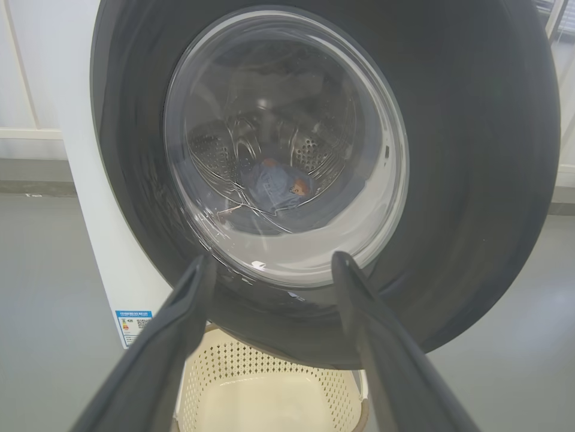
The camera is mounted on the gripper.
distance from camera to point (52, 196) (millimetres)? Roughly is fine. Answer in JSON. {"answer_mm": 987}
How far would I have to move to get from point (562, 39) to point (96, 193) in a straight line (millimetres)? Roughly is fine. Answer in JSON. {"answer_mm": 1676}
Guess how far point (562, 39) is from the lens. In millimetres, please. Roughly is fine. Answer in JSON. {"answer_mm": 1098}
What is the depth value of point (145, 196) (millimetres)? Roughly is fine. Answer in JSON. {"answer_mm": 389}
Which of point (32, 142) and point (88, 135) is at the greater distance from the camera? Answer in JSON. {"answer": "point (32, 142)"}
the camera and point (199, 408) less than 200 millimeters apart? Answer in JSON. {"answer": false}
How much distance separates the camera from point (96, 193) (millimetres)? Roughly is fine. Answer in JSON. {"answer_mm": 409}
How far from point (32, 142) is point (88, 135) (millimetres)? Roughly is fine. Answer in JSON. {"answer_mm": 942}
